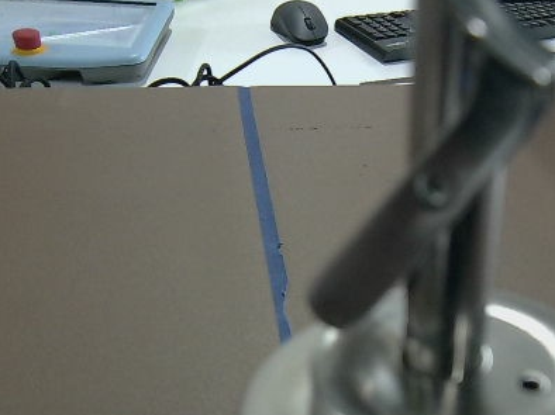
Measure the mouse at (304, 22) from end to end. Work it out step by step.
Physical span ≈ 8.4 cm
Endpoints: (272, 15), (327, 28)
Apparent span = √((327 - 272)² + (28 - 15)²) = 57 px
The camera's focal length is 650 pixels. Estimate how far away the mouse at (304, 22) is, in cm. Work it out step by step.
Depth = focal length · physical span / apparent span = 650 · 8.4 / 57 = 95.8 cm
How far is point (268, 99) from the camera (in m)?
0.531
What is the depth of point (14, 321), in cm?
31.9
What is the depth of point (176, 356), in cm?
31.1
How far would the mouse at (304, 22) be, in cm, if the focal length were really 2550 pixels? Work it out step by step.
Depth = focal length · physical span / apparent span = 2550 · 8.4 / 57 = 375.8 cm
